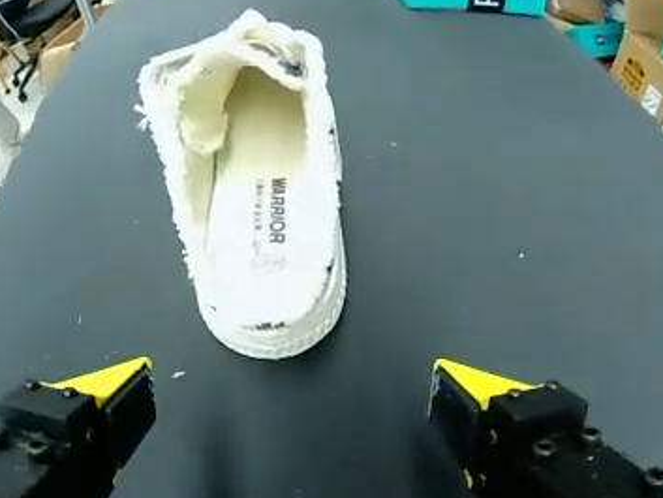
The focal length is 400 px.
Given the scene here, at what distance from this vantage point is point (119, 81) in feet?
1.160

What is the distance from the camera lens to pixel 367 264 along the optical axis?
22.6 cm

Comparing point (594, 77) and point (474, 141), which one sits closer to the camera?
point (474, 141)

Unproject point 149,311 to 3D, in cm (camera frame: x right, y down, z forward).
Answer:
(-10.3, 3.7, 20.8)

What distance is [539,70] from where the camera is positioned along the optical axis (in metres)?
0.360

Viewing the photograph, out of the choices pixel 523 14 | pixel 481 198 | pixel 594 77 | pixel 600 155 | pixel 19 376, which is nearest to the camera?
pixel 19 376

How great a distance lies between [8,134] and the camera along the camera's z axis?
1.412 meters

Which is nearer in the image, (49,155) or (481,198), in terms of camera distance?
(481,198)

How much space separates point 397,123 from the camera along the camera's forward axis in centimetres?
29.8

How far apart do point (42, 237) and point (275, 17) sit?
1.202 feet

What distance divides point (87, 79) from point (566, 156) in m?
0.500

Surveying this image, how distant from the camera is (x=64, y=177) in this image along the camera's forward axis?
27.2cm

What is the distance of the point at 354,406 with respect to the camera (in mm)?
180

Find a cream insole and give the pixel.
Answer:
(265, 205)

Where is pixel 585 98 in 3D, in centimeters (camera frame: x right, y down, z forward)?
(27.4, -14.9, 33.4)

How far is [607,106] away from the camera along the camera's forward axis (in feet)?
1.081

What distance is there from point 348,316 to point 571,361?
0.132 meters

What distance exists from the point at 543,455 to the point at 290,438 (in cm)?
13.7
